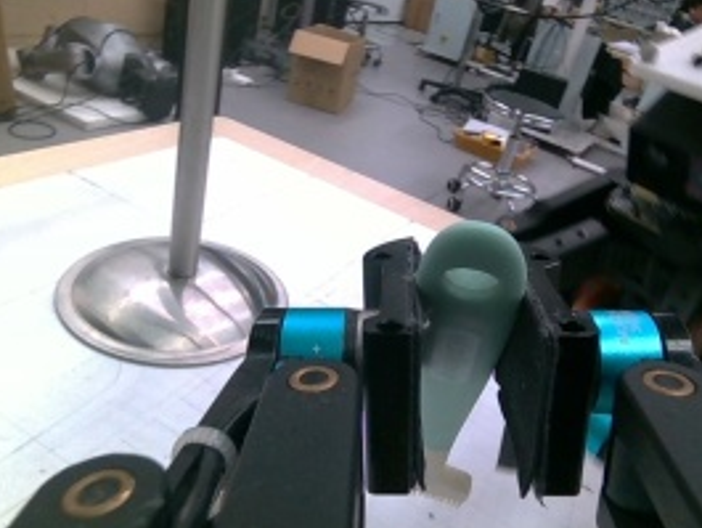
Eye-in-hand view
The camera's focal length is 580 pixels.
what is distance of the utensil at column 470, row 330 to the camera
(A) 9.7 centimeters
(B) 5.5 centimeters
A
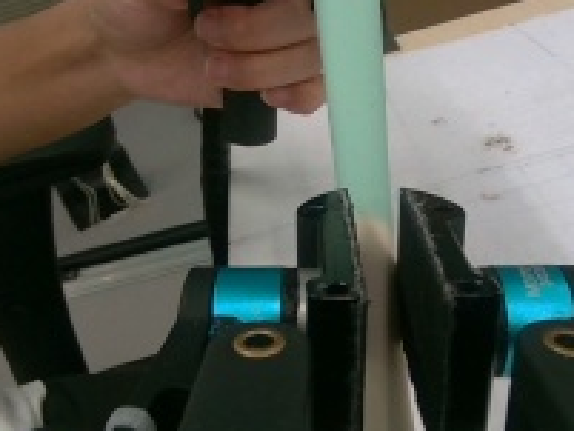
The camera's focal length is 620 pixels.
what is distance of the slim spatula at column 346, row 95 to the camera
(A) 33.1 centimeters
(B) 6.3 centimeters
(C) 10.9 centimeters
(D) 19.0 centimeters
C
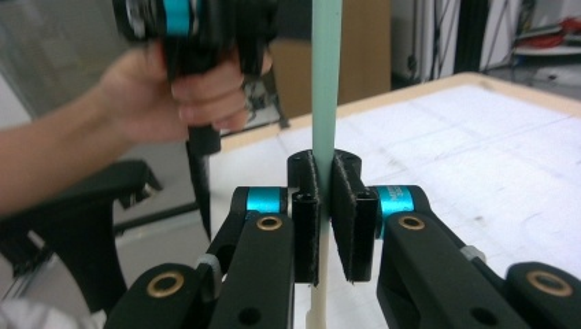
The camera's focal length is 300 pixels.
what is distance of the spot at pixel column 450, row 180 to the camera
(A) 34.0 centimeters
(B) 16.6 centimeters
A
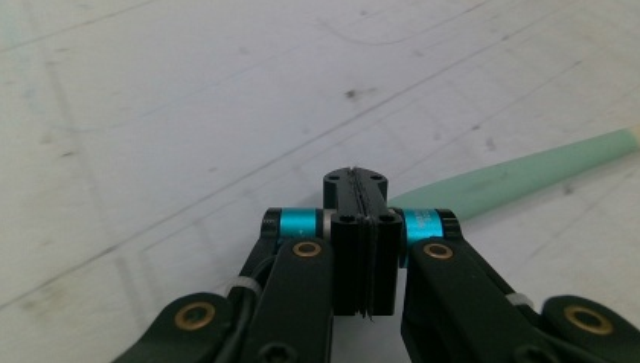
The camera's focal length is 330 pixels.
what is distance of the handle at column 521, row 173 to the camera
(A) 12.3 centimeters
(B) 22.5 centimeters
A
